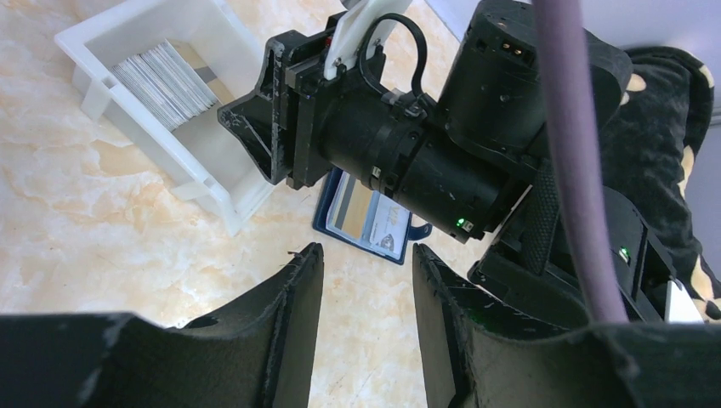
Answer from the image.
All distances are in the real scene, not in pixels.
Any idea how far the point at x=387, y=303 is from the point at x=343, y=333? A rough figure will do. approximately 0.08 metres
How far from the point at x=79, y=118 is the point at x=152, y=158? A rough figure will do. approximately 0.06 metres
How far from the camera would you say the point at x=371, y=359 is? A rough figure will do. approximately 0.48 metres
Estimate the distance between the camera and the point at x=457, y=25. A rough figure will do. approximately 0.67 metres
From where the camera sits, does the point at x=343, y=333 lie nearer than the point at x=79, y=118? no
Could you estimate how far the point at x=152, y=158 is from the camera? A rough figure will do. approximately 0.32 metres
